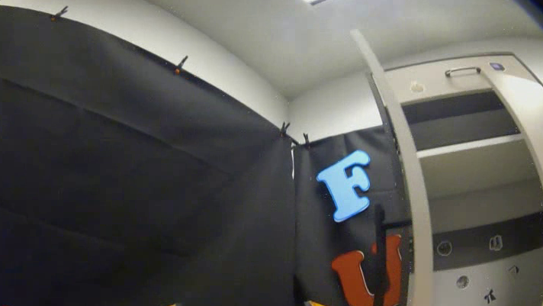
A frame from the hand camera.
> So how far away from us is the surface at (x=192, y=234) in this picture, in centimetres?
70 cm
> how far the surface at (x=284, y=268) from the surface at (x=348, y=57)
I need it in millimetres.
2364 mm
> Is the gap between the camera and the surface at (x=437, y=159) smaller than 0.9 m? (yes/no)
Yes
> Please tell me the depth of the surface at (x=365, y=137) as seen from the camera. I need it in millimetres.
1325 mm
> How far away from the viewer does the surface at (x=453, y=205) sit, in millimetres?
526 mm
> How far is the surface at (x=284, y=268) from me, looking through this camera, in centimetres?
93 cm
